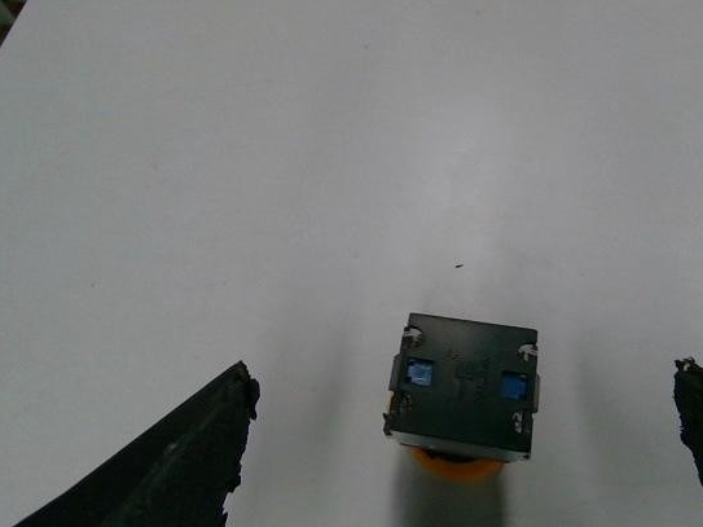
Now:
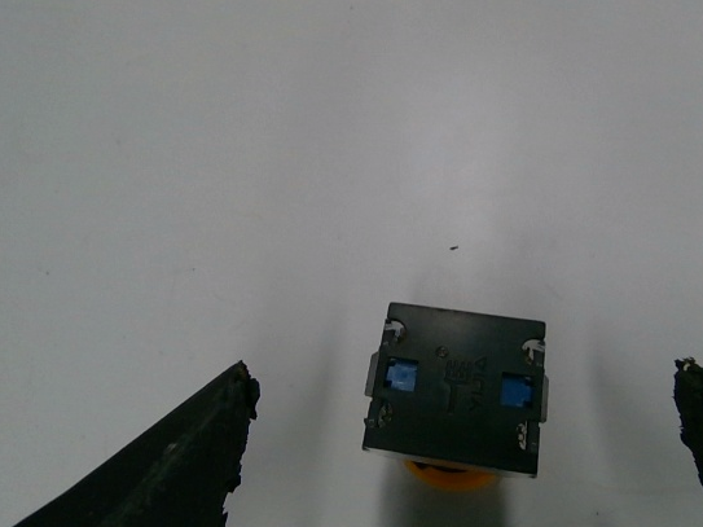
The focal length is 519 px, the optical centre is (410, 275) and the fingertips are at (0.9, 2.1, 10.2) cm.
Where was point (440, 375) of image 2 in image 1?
[451, 372]
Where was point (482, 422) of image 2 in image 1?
[485, 411]
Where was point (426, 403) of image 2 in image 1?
[440, 395]
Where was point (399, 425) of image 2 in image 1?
[418, 413]
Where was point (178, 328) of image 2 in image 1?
[210, 335]
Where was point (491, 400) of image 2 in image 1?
[493, 393]
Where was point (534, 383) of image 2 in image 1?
[528, 380]
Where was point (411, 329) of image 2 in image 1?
[427, 335]
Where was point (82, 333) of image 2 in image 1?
[123, 340]
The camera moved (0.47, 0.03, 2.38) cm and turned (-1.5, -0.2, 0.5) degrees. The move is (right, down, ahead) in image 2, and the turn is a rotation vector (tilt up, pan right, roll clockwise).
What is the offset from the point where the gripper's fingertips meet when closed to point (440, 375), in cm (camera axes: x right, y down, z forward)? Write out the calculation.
In image 1: (451, 372)
Lens distortion: small
Without the rotation = (451, 372) rotated by (1.5, 0.2, -0.5) degrees = (453, 358)
Disparity in y = 358 - 375 = -17 px
Pixels from centre = 358 - 275 = 83 px
Depth = (focal length * move down - pixels from centre * move ahead) / disparity = (519 * 0.03 - 83 * 2.38) / (-17) = (15.57 - 197.54) / (-17) = -181.97 / (-17) = 10.7 cm
Right of the camera = (x - centre x) * depth / focal length = (440 - 410) * 10.7 / 519 = 0.6 cm
Down from the camera = (y - centre y) * depth / focal length = (375 - 275) * 10.7 / 519 = 2.1 cm
From the fingertips = (right, down, depth) - fingertips = (0.6, 2.1, 10.7) - (0.9, 2.1, 10.2) = (-0.3, 0.0, 0.5) cm
Between the fingers? yes
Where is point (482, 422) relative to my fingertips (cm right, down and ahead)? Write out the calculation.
In image 1: (485, 411)
Lens distortion: small
Without the rotation = (485, 411) rotated by (1.5, 0.2, -0.5) degrees = (487, 396)
Disparity in y = 396 - 422 = -26 px
Pixels from centre = 396 - 275 = 121 px
Depth = (focal length * move down - pixels from centre * move ahead) / disparity = (519 * 0.03 - 121 * 2.38) / (-26) = (15.57 - 287.98) / (-26) = -272.41 / (-26) = 10.5 cm
Right of the camera = (x - centre x) * depth / focal length = (482 - 410) * 10.5 / 519 = 1.5 cm
Down from the camera = (y - centre y) * depth / focal length = (422 - 275) * 10.5 / 519 = 3.0 cm
From the fingertips = (right, down, depth) - fingertips = (1.5, 3.0, 10.5) - (0.9, 2.1, 10.2) = (0.6, 0.9, 0.3) cm
Between the fingers? yes
